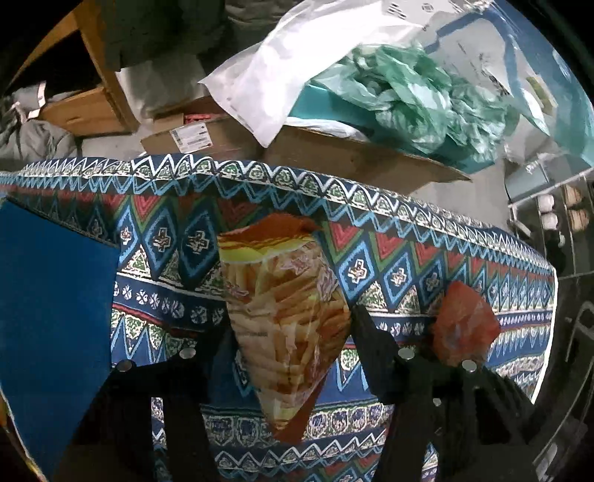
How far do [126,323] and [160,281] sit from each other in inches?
1.84

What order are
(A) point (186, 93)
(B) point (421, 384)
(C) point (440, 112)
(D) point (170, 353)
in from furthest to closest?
(A) point (186, 93) → (C) point (440, 112) → (D) point (170, 353) → (B) point (421, 384)

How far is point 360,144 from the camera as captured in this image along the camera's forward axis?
0.25 meters

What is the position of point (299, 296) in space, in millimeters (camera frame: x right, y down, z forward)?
(2, 18, 85)

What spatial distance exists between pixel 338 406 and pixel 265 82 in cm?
30.6

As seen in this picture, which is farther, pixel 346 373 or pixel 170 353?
pixel 346 373

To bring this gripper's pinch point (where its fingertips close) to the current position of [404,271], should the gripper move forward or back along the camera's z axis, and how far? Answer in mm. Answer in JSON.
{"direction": "forward", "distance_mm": 29}

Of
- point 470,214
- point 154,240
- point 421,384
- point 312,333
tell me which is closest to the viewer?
point 421,384

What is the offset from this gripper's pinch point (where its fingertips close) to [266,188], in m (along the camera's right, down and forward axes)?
(-0.018, -0.073, 0.007)

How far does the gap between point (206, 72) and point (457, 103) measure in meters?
0.55

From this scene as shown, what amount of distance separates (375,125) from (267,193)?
0.16m

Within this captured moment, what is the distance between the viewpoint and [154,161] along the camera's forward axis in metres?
0.14

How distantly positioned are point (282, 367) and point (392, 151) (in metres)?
0.28

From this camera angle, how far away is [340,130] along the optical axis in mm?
224

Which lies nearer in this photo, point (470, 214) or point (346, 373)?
point (346, 373)

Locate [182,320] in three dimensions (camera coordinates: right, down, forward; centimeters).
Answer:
(-6.6, 4.1, 11.6)

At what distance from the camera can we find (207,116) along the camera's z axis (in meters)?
0.46

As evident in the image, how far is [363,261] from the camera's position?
0.15 metres

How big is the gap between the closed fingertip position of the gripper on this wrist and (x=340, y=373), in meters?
0.07

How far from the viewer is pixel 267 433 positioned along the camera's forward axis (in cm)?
11.8

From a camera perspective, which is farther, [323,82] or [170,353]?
[323,82]

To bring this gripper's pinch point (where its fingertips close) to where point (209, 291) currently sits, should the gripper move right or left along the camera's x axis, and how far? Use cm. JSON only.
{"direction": "left", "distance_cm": 4.9}

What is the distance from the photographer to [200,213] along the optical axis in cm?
12.8

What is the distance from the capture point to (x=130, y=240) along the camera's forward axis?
0.431 feet

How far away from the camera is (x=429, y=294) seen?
0.17 m

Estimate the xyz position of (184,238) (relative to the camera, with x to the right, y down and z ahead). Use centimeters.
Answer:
(-6.5, -0.7, 12.3)

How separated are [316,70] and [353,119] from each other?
0.07 m
